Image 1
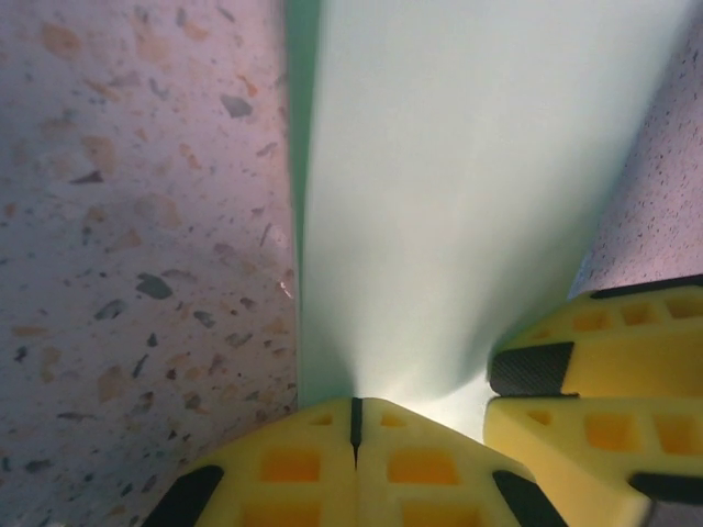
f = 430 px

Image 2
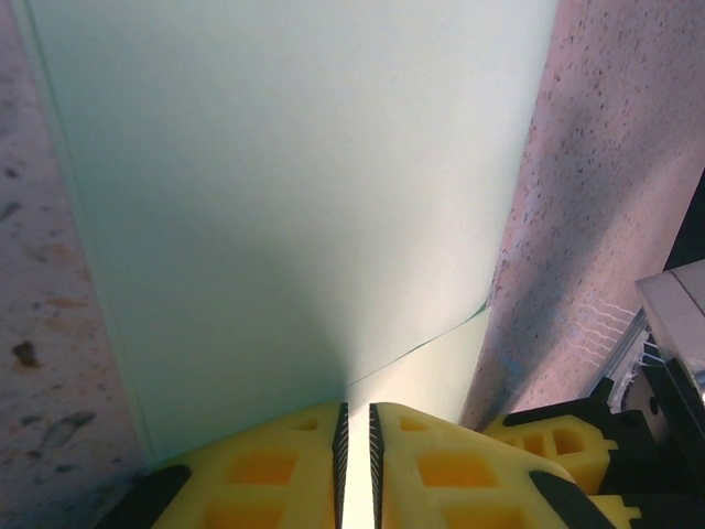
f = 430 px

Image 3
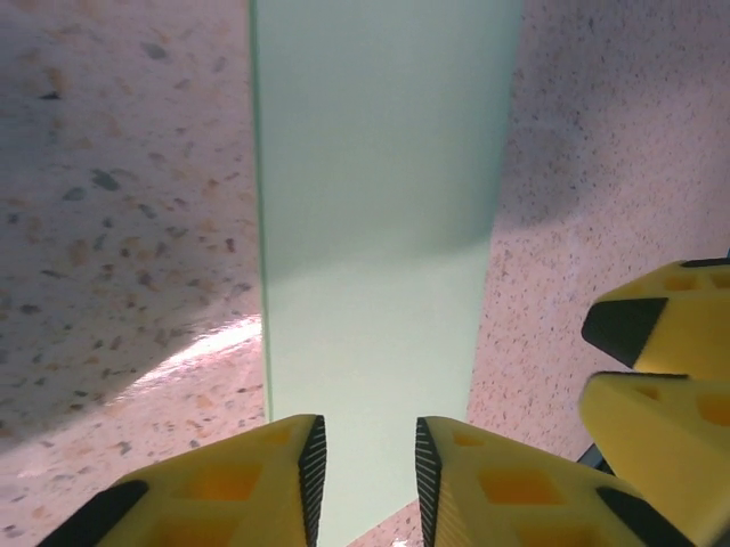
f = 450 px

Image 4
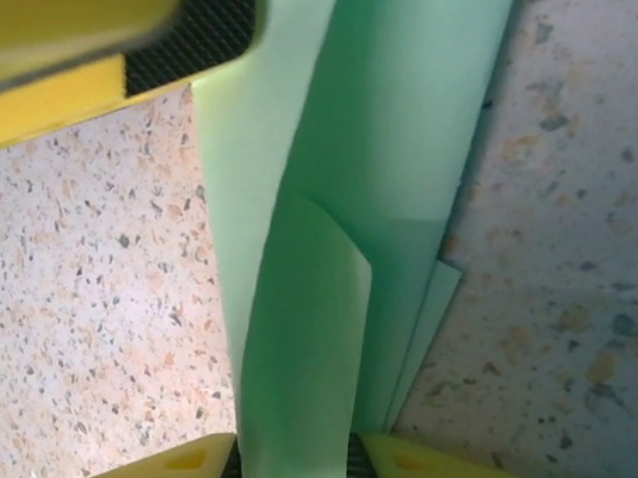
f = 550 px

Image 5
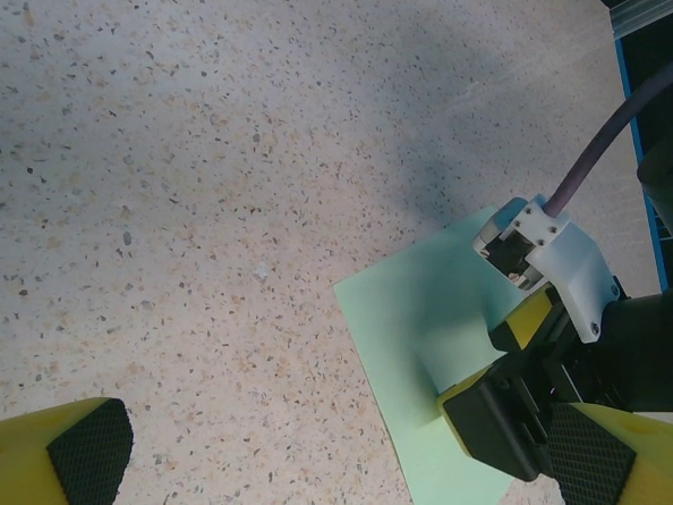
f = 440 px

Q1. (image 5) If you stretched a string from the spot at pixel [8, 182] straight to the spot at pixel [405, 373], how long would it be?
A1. Around 8.7 inches, point to point.

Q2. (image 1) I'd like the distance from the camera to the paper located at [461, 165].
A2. The depth is 3.6 inches.

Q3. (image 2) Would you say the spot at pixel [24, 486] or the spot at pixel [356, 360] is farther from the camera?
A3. The spot at pixel [356, 360] sits farther back.

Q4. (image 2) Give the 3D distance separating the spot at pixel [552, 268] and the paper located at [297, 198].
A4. 5.6 inches

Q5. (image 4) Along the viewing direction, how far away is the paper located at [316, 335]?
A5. The depth is 3.6 inches.

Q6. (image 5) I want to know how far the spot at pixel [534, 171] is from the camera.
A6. The camera is 16.9 inches from the spot at pixel [534, 171].

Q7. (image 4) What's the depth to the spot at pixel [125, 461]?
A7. About 5.6 inches from the camera.

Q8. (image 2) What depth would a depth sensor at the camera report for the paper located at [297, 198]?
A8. I'd say 2.6 inches.

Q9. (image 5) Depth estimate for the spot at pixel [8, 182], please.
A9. Somewhere near 6.2 inches.

